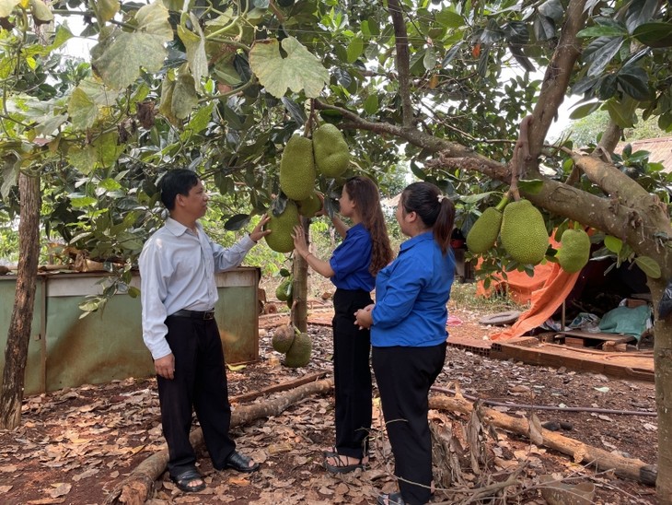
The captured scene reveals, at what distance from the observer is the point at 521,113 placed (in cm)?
353

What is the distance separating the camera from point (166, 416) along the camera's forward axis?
248cm

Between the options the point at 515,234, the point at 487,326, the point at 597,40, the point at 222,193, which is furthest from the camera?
the point at 487,326

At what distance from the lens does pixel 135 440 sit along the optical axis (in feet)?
10.1

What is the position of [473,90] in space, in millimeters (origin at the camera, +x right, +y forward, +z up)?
(863, 3451, 1013)

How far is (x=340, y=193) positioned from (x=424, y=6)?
51.4 inches

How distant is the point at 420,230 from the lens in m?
2.23

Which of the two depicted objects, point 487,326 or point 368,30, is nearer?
point 368,30

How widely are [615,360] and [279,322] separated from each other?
382 centimetres

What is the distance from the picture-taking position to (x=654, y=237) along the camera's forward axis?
1.77 metres

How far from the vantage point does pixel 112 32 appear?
121 centimetres

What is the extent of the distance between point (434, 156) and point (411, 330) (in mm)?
810

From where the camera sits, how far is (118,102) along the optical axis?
5.27ft

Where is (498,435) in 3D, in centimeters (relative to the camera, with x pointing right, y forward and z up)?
(92, 310, -103)

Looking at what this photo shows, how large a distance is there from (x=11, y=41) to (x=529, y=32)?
1.89 metres

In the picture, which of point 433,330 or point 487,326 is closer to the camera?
point 433,330

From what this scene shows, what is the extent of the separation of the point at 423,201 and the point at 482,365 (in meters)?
3.42

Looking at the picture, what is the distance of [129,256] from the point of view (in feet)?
10.4

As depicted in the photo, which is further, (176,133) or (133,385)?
(133,385)

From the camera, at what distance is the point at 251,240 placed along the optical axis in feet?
8.96

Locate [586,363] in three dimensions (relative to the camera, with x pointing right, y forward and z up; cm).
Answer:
(224, 491, -99)

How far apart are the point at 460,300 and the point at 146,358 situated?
6.51 metres

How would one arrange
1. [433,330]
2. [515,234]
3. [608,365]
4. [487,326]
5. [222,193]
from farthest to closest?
[487,326] > [608,365] > [222,193] > [433,330] > [515,234]
